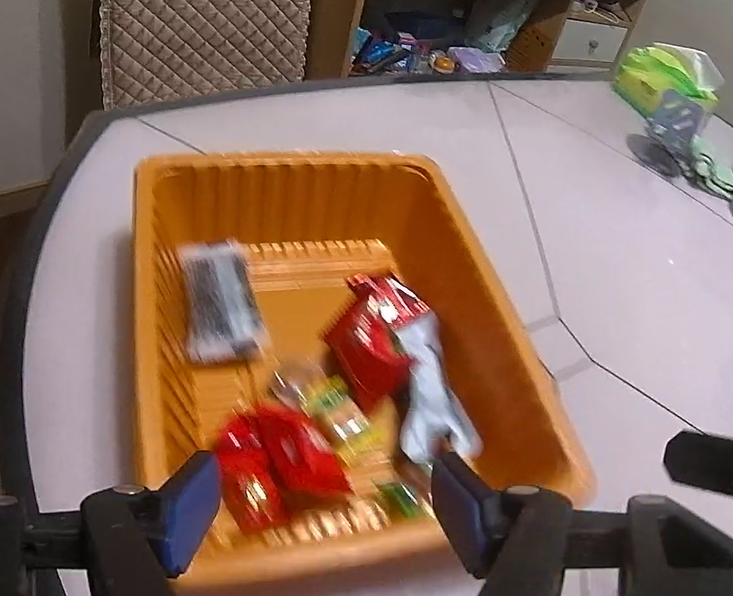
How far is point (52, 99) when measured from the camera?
1228 mm

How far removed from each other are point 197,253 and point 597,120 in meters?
0.59

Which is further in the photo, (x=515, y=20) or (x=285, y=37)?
(x=515, y=20)

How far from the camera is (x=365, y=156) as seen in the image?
41.5cm

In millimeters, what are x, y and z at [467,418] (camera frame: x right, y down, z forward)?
(60, 70, 336)

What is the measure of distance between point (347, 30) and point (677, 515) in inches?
44.36

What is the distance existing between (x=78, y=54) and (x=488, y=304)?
1.26 meters

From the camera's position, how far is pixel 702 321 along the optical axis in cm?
49.7

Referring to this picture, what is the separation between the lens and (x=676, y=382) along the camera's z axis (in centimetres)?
43.6

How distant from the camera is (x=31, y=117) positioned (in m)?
1.23

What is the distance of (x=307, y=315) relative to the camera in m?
0.39

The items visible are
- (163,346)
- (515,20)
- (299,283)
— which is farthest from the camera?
(515,20)

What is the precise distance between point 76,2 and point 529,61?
1123mm

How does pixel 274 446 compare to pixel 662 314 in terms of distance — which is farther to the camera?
pixel 662 314

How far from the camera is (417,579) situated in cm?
29.3

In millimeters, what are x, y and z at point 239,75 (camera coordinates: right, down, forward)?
(-262, -473, 1151)

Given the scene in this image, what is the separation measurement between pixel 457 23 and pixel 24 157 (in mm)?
1201

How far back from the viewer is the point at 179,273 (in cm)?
37.4

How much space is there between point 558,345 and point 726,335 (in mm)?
215

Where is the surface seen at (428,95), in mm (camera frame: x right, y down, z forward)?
(73, -234, 645)

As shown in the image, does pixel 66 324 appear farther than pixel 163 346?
Yes

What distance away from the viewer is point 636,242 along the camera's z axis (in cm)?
55.2

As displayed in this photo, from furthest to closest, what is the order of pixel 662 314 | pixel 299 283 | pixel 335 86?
pixel 335 86 → pixel 662 314 → pixel 299 283
